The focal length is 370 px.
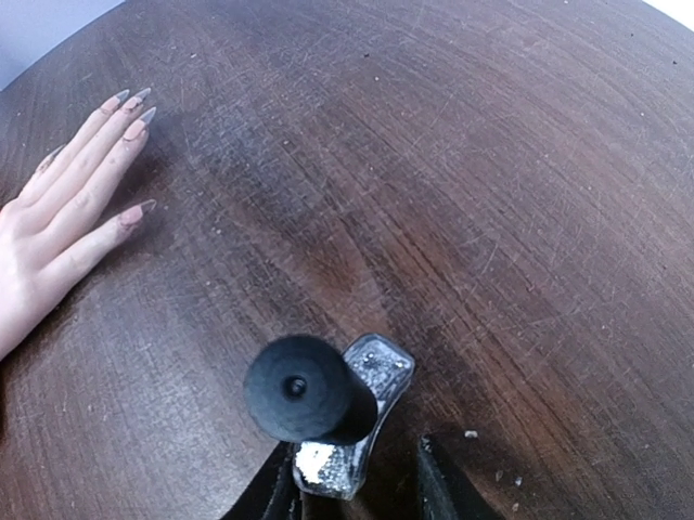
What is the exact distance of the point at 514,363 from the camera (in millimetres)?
104

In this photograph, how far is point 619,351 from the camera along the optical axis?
3.91 inches

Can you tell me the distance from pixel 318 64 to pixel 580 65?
16.1 centimetres

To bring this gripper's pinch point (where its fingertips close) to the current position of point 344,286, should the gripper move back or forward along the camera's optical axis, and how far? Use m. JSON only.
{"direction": "forward", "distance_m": 0.032}

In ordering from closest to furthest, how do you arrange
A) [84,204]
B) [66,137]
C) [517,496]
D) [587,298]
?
1. [517,496]
2. [587,298]
3. [84,204]
4. [66,137]

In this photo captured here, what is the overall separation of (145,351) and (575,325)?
15.3cm

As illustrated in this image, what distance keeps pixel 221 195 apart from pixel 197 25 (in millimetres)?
221

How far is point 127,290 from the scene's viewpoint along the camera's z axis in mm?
134

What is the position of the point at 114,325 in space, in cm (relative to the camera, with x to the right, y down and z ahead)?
(-9.7, 2.8, 12.7)

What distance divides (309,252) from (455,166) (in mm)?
69

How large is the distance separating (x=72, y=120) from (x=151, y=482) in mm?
268

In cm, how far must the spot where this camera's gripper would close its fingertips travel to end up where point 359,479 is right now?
2.0

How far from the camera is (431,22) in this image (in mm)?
208

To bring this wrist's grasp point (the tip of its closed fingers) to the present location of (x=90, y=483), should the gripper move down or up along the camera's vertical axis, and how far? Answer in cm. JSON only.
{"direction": "down", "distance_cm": 3.1}

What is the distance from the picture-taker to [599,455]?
0.085m

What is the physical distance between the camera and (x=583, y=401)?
9.4 centimetres

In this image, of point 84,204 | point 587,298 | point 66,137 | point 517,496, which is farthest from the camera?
point 66,137

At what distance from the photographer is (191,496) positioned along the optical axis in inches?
3.69

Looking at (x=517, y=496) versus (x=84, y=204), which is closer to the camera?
(x=517, y=496)

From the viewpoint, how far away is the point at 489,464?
9.0 centimetres

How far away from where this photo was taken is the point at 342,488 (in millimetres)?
71

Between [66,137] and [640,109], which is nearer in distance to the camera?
[640,109]

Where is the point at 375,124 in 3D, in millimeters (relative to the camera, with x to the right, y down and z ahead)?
(11, -61, 161)

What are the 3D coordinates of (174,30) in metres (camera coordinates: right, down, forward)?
(-0.162, -0.206, 0.264)

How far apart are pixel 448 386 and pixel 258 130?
14.2 cm

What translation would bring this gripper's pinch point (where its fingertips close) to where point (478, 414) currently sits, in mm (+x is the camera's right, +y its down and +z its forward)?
(36, -8, 6)

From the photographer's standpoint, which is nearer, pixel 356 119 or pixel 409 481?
pixel 409 481
